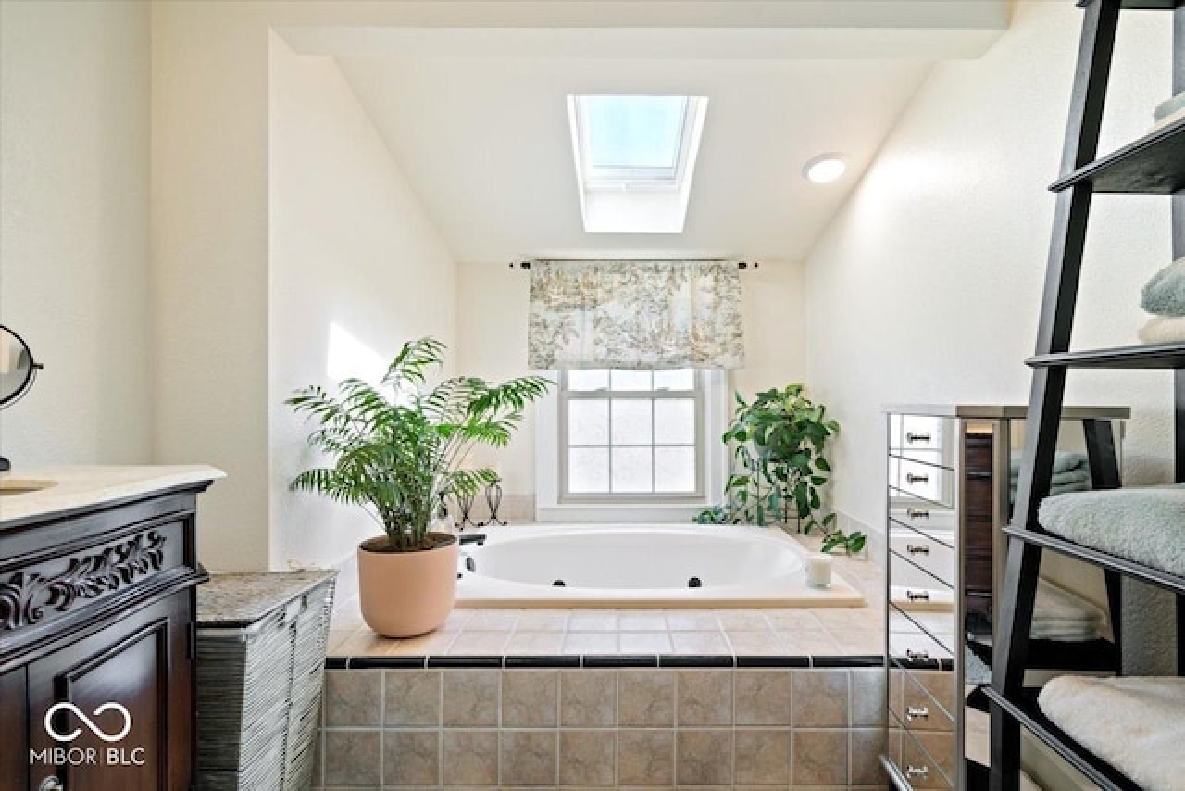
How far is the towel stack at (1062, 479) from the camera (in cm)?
120.7
